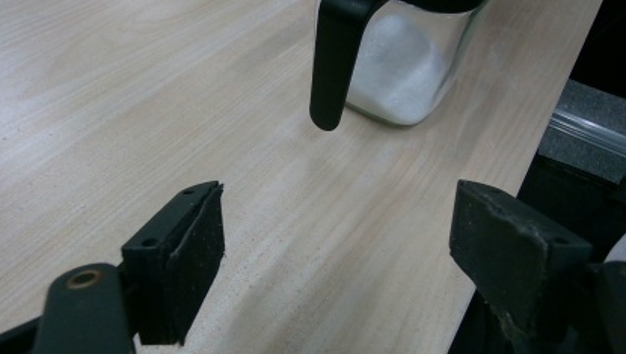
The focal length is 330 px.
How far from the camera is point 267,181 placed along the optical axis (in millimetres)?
159

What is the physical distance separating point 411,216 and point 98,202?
14.3cm

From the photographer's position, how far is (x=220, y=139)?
0.172 metres

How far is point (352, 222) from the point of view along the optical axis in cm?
14.9

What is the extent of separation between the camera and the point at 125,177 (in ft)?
0.511

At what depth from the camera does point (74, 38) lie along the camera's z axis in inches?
8.40

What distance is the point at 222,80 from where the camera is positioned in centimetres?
19.7

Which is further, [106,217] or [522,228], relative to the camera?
[106,217]

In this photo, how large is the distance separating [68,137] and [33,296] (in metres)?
0.081

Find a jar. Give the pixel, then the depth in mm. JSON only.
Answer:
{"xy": [400, 71], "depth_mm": 159}

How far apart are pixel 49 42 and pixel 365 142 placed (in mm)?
213

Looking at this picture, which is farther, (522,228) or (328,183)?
(328,183)

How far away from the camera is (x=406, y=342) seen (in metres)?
0.121

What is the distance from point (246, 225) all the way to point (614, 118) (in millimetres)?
1228

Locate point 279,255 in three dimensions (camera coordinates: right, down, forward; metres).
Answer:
(-0.014, 0.033, 0.138)

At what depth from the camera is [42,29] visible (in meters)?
0.217

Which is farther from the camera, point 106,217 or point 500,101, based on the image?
point 500,101

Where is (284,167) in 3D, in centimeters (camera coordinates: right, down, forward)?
(-1.4, -0.5, 16.4)
